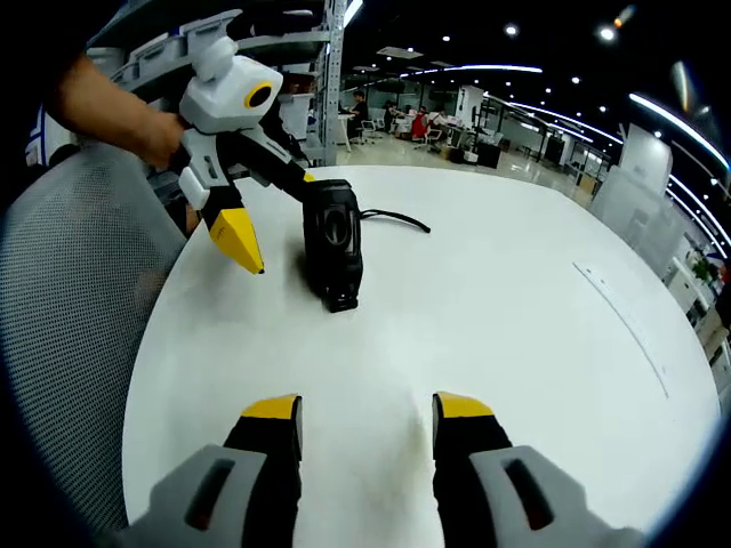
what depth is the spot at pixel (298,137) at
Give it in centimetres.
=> 106.6
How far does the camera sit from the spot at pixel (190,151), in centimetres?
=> 11.8
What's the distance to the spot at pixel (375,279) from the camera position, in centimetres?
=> 23.2
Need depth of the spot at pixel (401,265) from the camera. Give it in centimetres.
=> 25.0
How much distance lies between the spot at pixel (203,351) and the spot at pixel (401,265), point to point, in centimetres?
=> 20.4
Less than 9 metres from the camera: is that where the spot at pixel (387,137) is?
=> Yes.
